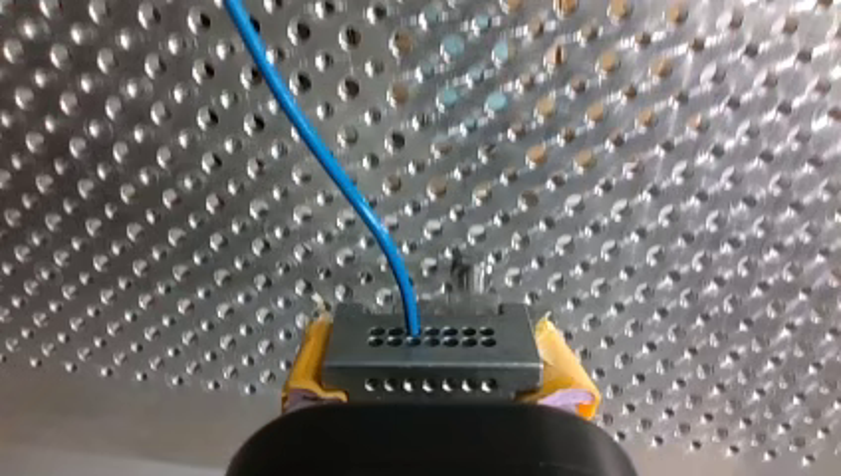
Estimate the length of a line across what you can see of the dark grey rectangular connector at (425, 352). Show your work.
Physical size ≈ 4.3 cm
Opposite edges: (328, 352), (536, 352)
Apparent size = 536 - 328 = 208 px
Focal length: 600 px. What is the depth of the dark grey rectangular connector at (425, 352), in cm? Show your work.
Distance = focal length × physical size / apparent size = 600 × 4.3 / 208 = 12.4 cm
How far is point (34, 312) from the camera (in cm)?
31.5
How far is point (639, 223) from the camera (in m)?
0.262
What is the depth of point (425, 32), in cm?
23.3
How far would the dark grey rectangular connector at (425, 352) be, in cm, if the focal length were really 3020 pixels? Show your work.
Distance = focal length × physical size / apparent size = 3020 × 4.3 / 208 = 62.4 cm
